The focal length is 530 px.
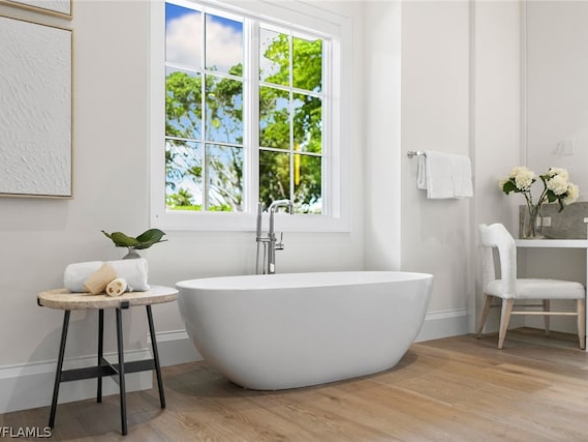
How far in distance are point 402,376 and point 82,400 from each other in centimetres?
157

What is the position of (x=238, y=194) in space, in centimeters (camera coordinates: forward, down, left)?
(362, -18, 38)

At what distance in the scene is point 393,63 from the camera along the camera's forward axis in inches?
146

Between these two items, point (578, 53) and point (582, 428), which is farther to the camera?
point (578, 53)

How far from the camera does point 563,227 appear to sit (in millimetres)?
4060

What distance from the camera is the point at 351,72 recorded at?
3923 millimetres

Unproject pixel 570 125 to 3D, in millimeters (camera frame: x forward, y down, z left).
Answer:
(4035, -730, -2125)

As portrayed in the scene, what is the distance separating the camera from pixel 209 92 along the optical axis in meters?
3.50

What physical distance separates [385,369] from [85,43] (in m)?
2.22

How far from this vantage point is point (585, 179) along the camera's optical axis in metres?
3.94

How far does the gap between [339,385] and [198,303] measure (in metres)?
0.82

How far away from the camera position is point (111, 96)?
2527 mm

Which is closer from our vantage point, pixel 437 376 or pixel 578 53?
pixel 437 376

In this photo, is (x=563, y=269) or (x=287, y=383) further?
(x=563, y=269)

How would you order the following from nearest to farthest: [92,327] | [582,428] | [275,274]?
[582,428]
[92,327]
[275,274]

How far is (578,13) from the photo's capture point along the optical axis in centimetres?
401

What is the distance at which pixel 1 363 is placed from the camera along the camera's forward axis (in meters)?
2.25

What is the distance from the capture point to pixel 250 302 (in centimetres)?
235

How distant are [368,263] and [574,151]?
1804 mm

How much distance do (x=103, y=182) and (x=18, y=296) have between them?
0.61m

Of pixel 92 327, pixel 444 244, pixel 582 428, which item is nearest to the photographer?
pixel 582 428

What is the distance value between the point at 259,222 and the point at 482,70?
7.10 feet

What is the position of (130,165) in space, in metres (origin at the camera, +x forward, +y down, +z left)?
(2.57, -0.27, 0.78)
